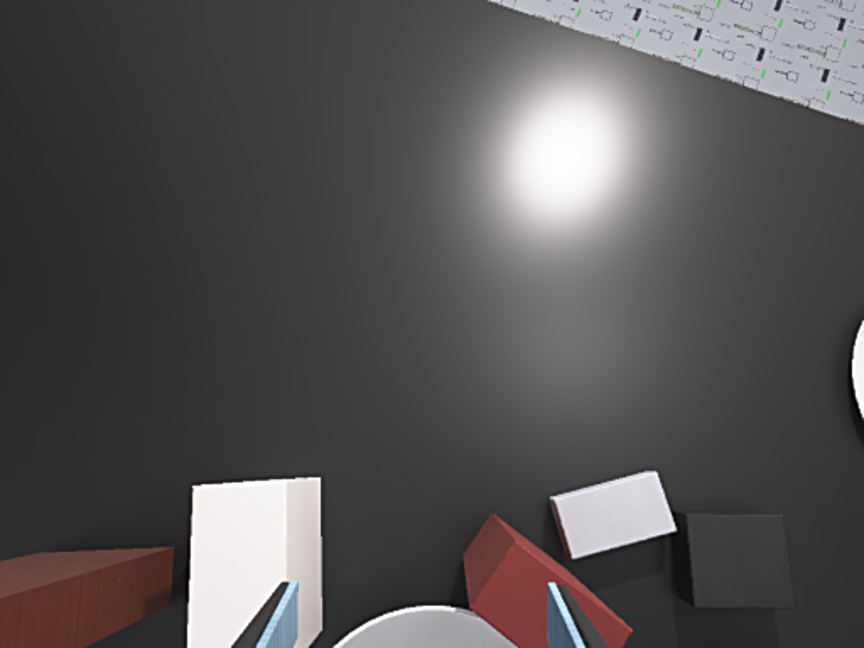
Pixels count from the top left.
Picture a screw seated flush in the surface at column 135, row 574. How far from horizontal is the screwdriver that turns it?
roughly 0°

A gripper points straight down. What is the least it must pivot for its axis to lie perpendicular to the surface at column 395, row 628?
roughly 57°

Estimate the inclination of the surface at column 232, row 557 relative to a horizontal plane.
roughly 0°

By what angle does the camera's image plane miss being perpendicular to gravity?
roughly 14°

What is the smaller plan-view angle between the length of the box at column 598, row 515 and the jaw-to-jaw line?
roughly 15°

